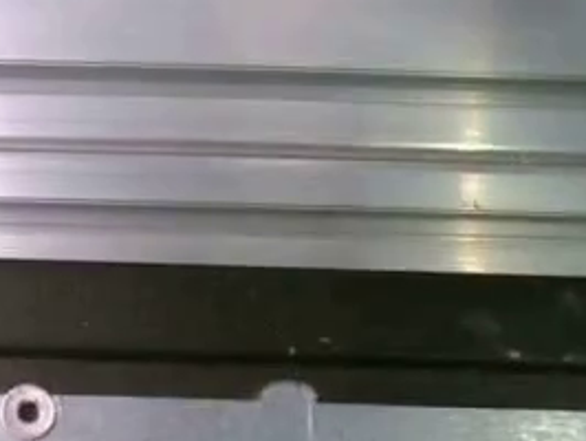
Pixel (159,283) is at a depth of 76 mm.
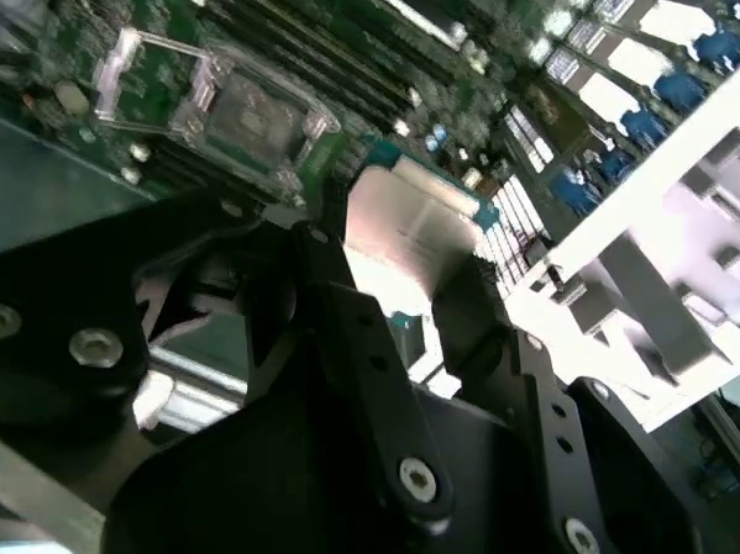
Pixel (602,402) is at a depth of 106 mm.
